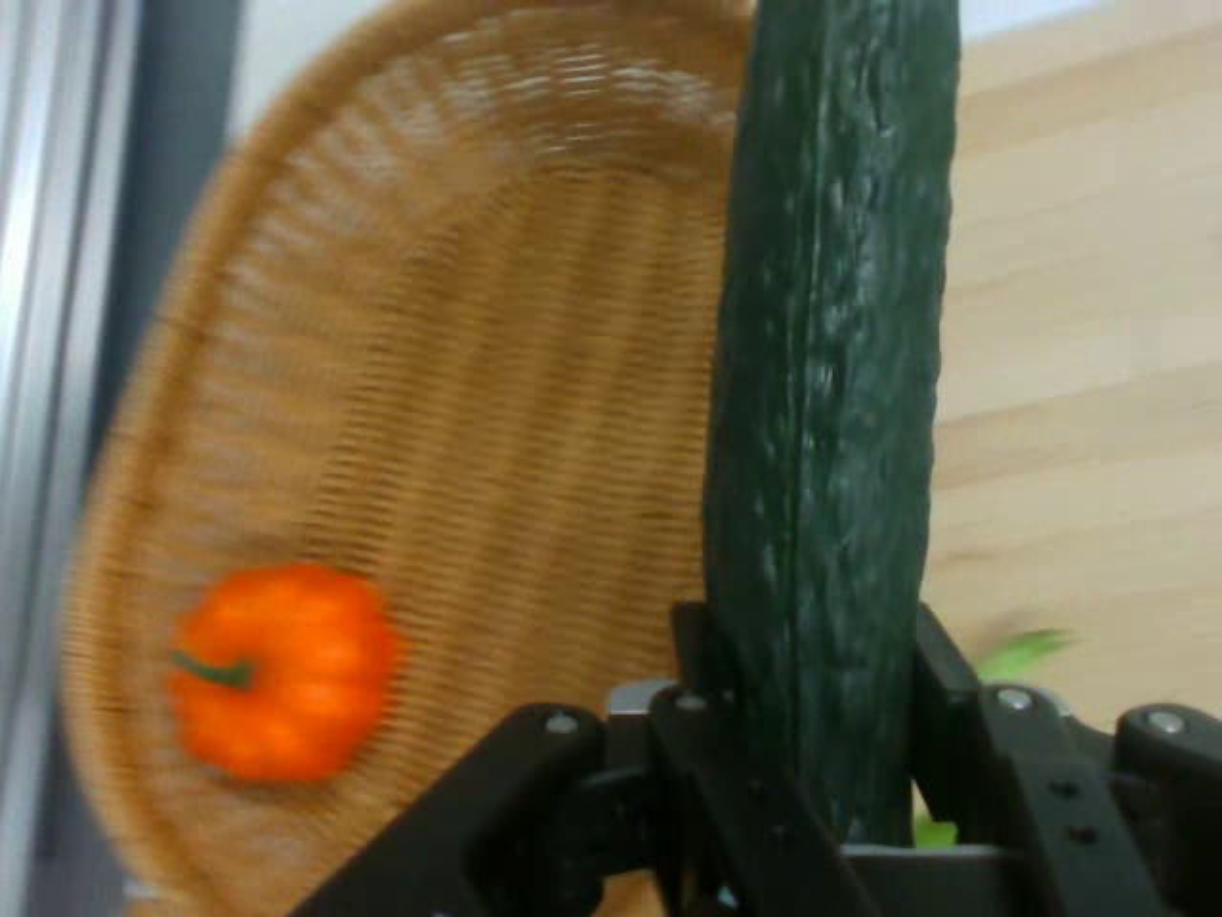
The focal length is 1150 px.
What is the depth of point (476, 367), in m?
0.46
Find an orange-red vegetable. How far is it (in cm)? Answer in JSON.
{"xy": [287, 650], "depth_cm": 39.4}
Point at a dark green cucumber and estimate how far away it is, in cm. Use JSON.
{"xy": [825, 367], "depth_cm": 14.8}
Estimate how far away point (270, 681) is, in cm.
39.1
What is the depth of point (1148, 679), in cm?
38.2
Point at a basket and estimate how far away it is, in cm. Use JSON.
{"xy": [422, 377], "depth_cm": 46.1}
